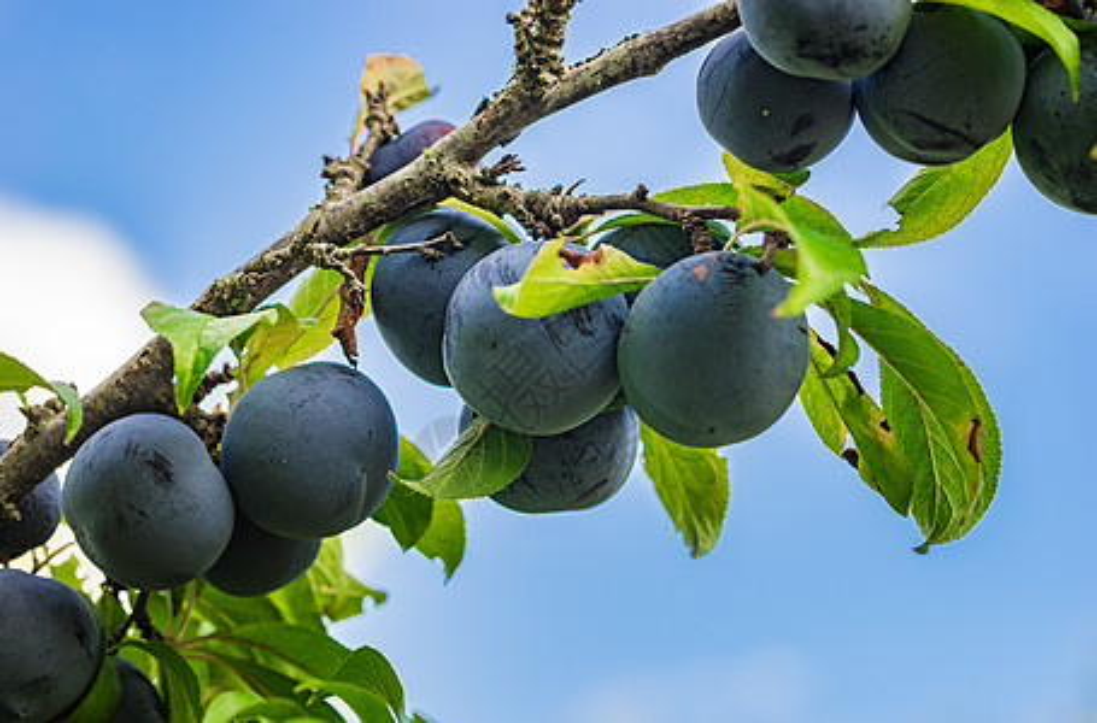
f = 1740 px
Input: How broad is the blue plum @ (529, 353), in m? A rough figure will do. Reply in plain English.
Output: roughly 0.03 meters
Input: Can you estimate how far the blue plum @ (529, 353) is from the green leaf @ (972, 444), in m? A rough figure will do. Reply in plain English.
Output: About 0.08 meters, straight-line.
